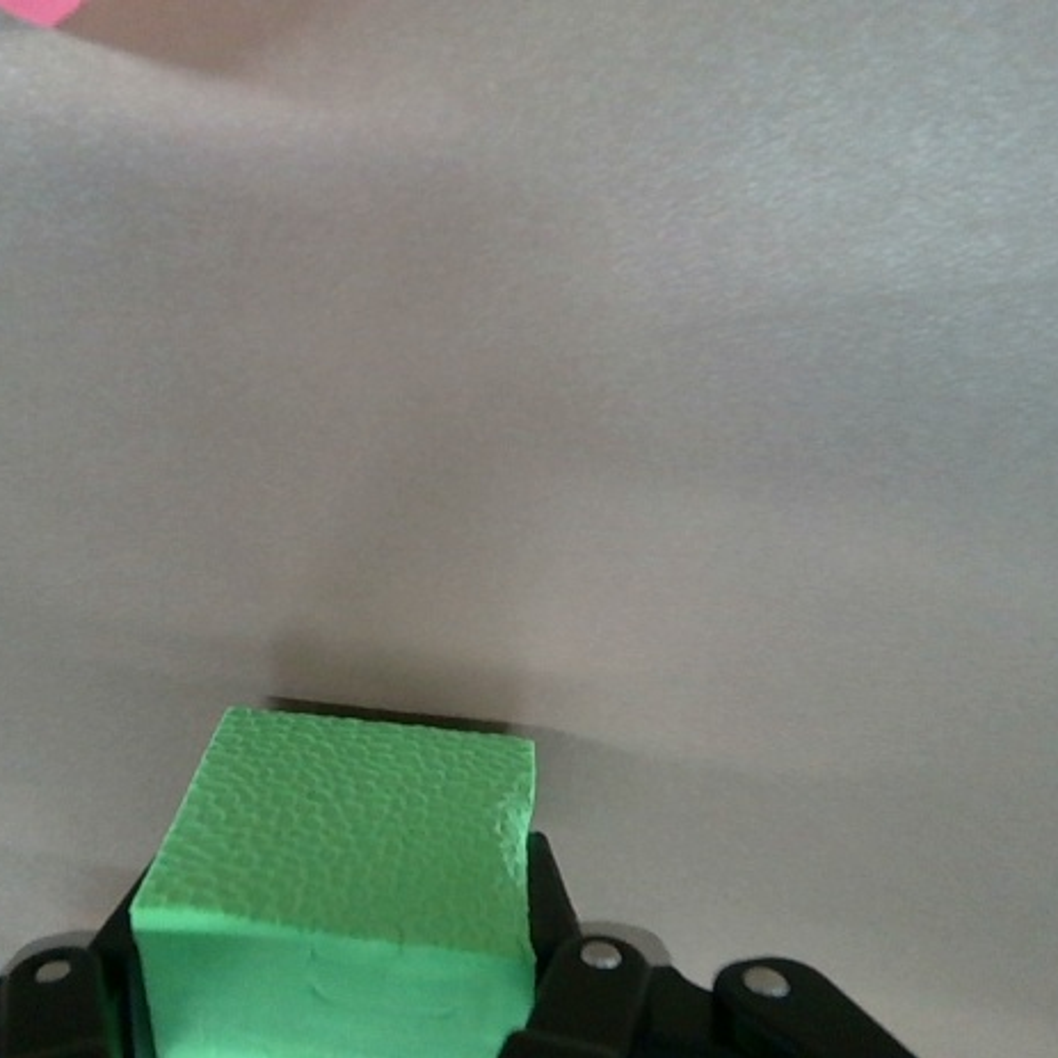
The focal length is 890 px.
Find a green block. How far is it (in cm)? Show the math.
Location: (332, 901)
Endpoints: (135, 902), (526, 902)
Apparent size = 526 − 135 = 391 px
Actual size ≈ 5.5 cm
Depth = focal length × actual size / apparent size = 890 × 5.5 / 391 = 12.5 cm
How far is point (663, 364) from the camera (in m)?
0.152
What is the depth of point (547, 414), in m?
0.157
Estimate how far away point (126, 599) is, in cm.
17.9
